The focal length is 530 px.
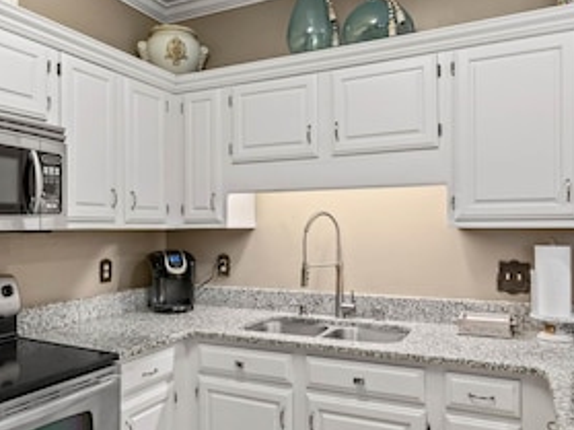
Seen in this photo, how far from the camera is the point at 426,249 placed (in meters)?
2.61

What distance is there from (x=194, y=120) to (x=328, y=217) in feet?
2.88

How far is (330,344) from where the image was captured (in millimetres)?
2105

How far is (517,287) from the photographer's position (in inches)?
95.3

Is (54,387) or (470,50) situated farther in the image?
(470,50)

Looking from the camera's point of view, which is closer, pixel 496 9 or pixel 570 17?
pixel 570 17

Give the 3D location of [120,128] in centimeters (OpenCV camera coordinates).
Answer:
(-80, -40, 250)

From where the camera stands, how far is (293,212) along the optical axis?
291 centimetres

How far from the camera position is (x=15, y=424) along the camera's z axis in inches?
58.7

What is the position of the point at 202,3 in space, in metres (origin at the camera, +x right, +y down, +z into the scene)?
(-0.51, -1.24, 3.16)

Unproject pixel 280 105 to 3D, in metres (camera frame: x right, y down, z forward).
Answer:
(-0.04, -0.53, 2.63)

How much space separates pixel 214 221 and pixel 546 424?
1727 millimetres

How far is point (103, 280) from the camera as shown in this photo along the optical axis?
277 cm

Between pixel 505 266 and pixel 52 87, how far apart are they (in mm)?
2095

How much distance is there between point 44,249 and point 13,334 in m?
0.44

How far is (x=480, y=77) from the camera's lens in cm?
226

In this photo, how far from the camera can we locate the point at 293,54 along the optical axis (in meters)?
2.66

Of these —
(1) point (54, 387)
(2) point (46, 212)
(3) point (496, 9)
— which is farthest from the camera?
(3) point (496, 9)

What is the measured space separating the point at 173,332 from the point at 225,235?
0.87 metres

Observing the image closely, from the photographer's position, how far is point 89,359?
1.85 meters

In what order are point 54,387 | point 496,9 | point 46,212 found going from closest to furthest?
1. point 54,387
2. point 46,212
3. point 496,9

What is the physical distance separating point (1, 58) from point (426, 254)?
2.01m

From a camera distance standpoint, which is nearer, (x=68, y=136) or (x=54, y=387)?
(x=54, y=387)
